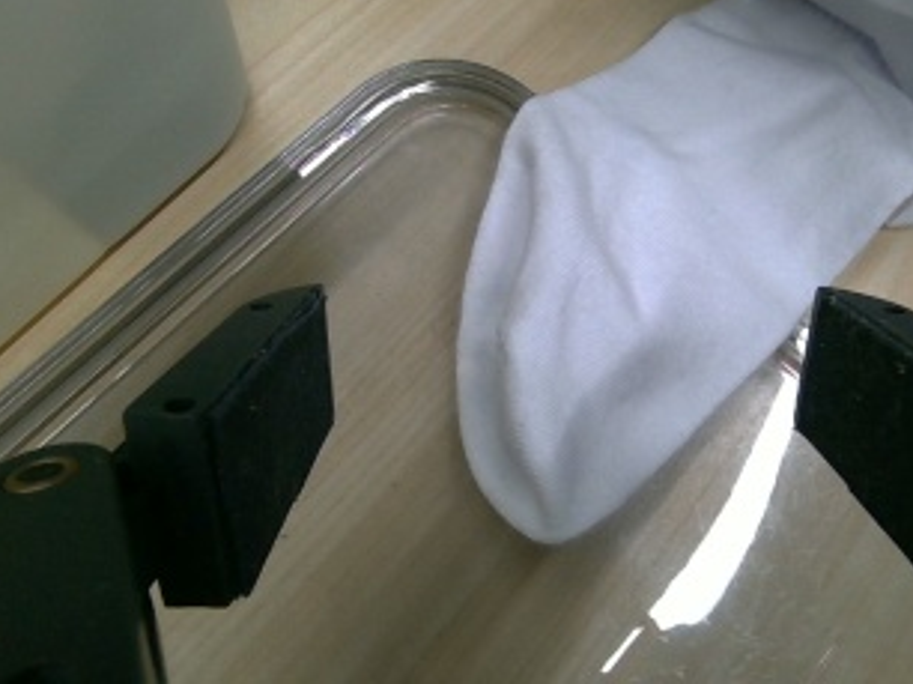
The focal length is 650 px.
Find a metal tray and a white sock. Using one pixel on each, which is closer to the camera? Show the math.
Metal tray: pixel (738, 583), depth ~ 14.3 cm
White sock: pixel (708, 171), depth ~ 16.4 cm
Comparison: 14.3 < 16.4
Answer: metal tray
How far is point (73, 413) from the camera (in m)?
0.133
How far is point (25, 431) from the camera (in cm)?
13.0
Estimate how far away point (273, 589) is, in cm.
13.0
